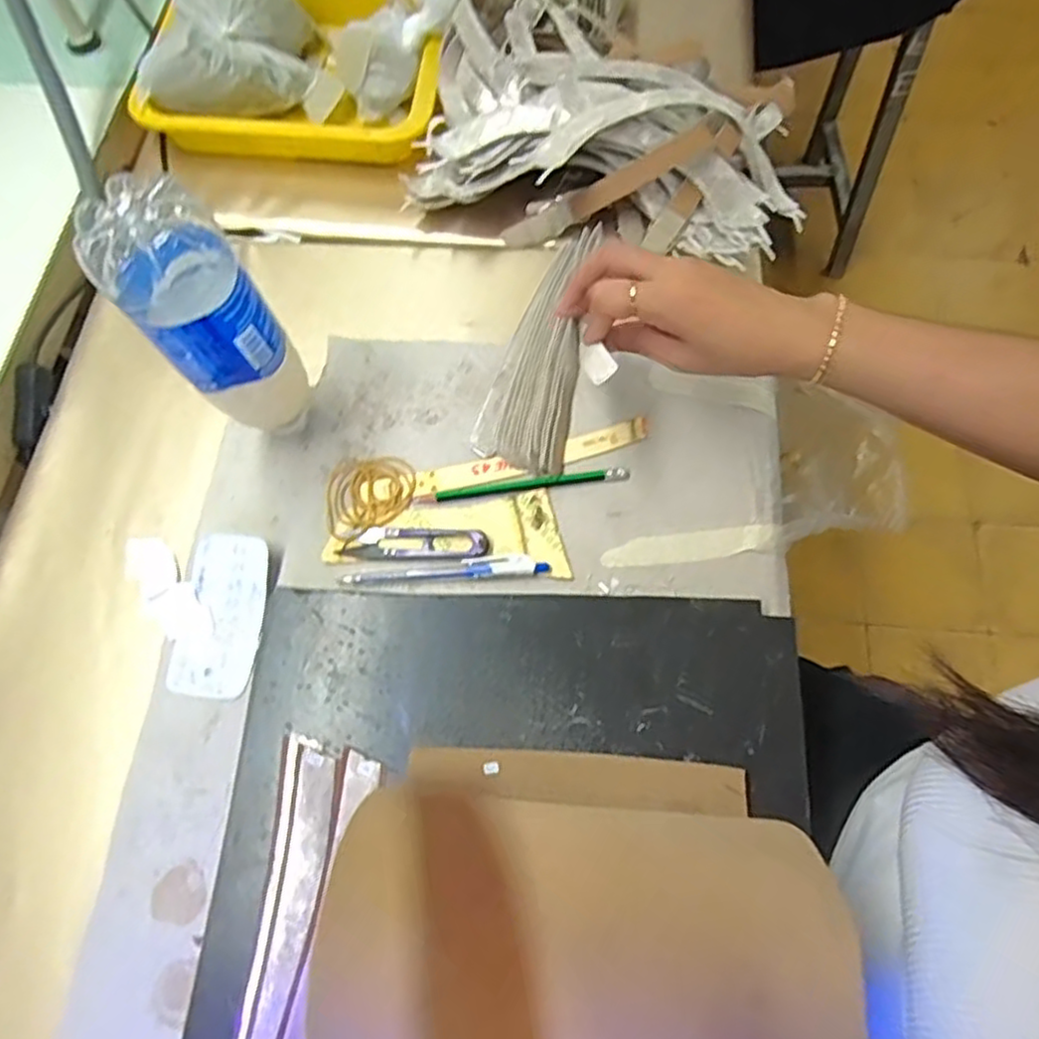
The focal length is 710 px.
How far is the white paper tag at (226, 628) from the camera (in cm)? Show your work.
Edge pixels: (241, 535), (203, 699)
Real span across the line of sight ≈ 10.9 cm
Span in pixels = √((241 - 203)² + (699 - 535)²) = 168 px
Depth = focal length × real span / span in pixels = 710 × 10.9 / 168 = 46.1 cm
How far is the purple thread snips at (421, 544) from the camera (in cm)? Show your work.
Edge pixels: (341, 544), (490, 544)
Real span across the line of sight ≈ 9.8 cm
Span in pixels = 490 - 341 = 149 px
Depth = focal length × real span / span in pixels = 710 × 9.8 / 149 = 46.7 cm
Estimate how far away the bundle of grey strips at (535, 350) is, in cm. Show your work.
Edge pixels: (583, 227), (541, 475)
Real span across the line of sight ≈ 18.4 cm
Span in pixels = √((583 - 541)² + (475 - 227)²) = 252 px
Depth = focal length × real span / span in pixels = 710 × 18.4 / 252 = 51.8 cm
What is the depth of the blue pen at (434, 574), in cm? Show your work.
Edge pixels: (342, 577), (550, 565)
Real span across the line of sight ≈ 13.5 cm
Span in pixels = √((550 - 342)² + (577 - 565)²) = 208 px
Depth = focal length × real span / span in pixels = 710 × 13.5 / 208 = 46.1 cm
